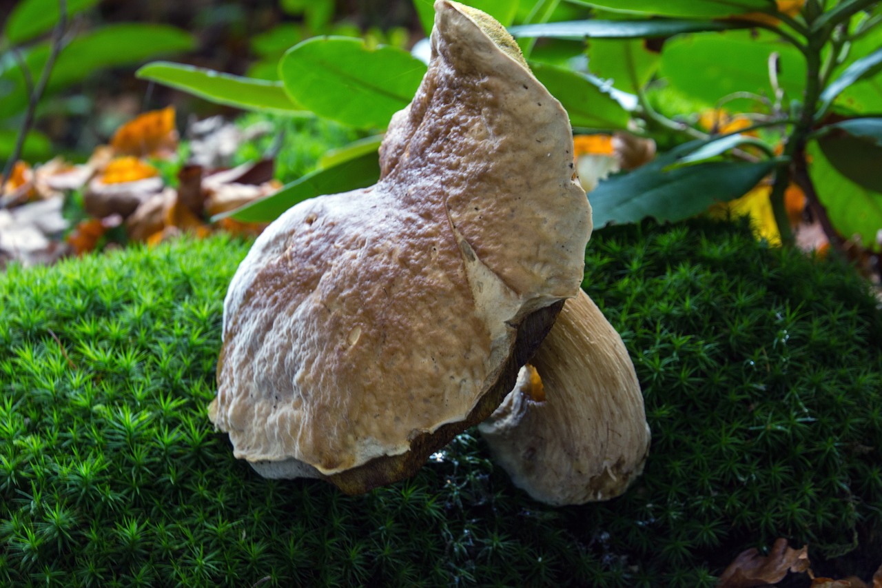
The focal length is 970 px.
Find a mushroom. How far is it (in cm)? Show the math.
Location: (573, 414)
Edge pixels: (556, 504), (589, 298)
Size in the image = sqrt((589 - 556)^2 + (504 - 298)^2) = 209 px
Actual size ≈ 7.2 cm
Distance from the camera = focal length * actual size / size in the image = 970 * 7.2 / 209 = 33.4 cm
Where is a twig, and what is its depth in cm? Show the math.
Location: (815, 201)
Edge pixels: (794, 158), (838, 250)
Size in the image = sqrt((838 - 794)^2 + (250 - 158)^2) = 102 px
Actual size ≈ 4.7 cm
Distance from the camera = focal length * actual size / size in the image = 970 * 4.7 / 102 = 44.7 cm
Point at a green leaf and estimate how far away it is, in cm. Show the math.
Location: (620, 28)
Edge pixels: (509, 32), (749, 25)
Size in the image = sqrt((749 - 509)^2 + (32 - 25)^2) = 240 px
Actual size ≈ 10.0 cm
Distance from the camera = focal length * actual size / size in the image = 970 * 10.0 / 240 = 40.4 cm
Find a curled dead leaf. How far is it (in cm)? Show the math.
Location: (765, 566)
Edge pixels: (720, 579), (808, 553)
Size in the image = sqrt((808 - 720)^2 + (579 - 553)^2) = 92 px
Actual size ≈ 3.2 cm
Distance from the camera = focal length * actual size / size in the image = 970 * 3.2 / 92 = 33.7 cm
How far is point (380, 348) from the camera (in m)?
0.281
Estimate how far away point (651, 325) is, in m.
0.380
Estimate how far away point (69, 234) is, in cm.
56.2
